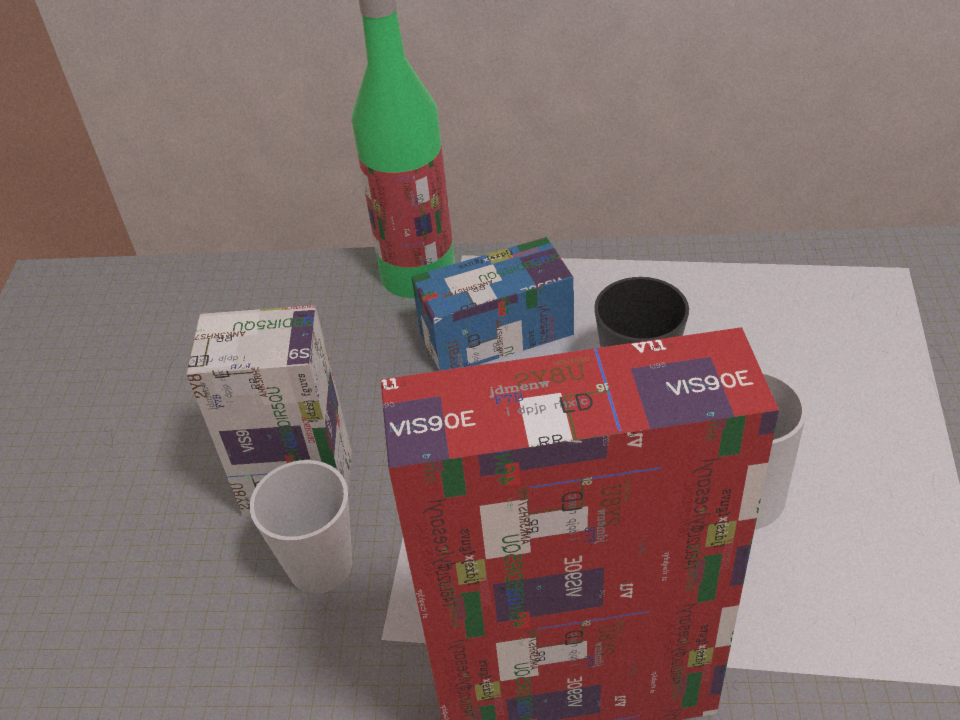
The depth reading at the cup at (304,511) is 80.8 centimetres.
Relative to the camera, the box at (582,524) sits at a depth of 53.1 centimetres.
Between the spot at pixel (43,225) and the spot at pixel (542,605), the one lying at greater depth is the spot at pixel (43,225).
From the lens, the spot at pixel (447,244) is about 100.4 centimetres away.
